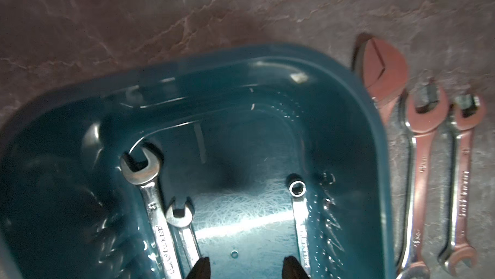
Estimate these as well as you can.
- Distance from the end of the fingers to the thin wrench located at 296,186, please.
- Around 7.1 cm, I'd say.
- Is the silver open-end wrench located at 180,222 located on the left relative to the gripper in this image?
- Yes.
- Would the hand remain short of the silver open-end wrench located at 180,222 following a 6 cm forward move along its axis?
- No.
